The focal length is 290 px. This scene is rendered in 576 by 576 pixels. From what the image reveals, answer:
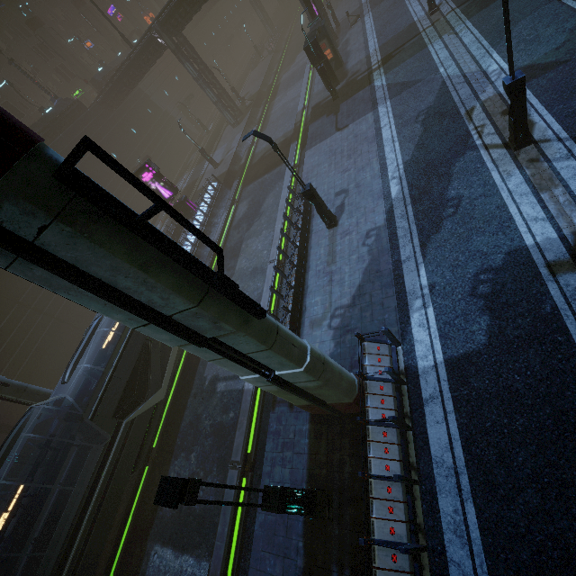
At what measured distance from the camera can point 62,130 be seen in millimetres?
32312

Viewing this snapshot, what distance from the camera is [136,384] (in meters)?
13.7

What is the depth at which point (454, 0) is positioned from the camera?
63.9ft

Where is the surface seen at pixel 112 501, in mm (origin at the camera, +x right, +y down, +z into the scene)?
(-7151, 8732, 11766)

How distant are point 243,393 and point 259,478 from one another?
3189 millimetres

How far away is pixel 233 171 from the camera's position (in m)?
29.7

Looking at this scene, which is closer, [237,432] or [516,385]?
[516,385]

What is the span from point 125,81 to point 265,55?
29.9m

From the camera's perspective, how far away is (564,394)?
249 inches

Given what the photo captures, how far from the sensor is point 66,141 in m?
31.4

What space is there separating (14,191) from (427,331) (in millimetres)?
9473

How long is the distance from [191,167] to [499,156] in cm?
3776

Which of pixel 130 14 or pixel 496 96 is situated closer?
pixel 496 96

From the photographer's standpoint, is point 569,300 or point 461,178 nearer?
point 569,300

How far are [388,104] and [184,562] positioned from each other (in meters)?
24.4

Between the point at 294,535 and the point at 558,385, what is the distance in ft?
25.2

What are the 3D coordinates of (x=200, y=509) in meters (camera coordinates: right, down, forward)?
(-3.51, 8.87, 11.52)

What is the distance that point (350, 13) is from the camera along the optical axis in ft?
109

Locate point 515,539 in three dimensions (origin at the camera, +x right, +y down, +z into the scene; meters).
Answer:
(4.47, 4.95, 5.67)

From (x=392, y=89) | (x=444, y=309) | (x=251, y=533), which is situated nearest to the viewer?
(x=444, y=309)

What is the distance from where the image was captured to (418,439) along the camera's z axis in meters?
7.48

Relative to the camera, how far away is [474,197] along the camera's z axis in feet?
33.9

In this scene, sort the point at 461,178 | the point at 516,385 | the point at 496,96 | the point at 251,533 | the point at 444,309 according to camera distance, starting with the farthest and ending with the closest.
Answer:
the point at 496,96 > the point at 461,178 > the point at 251,533 > the point at 444,309 > the point at 516,385
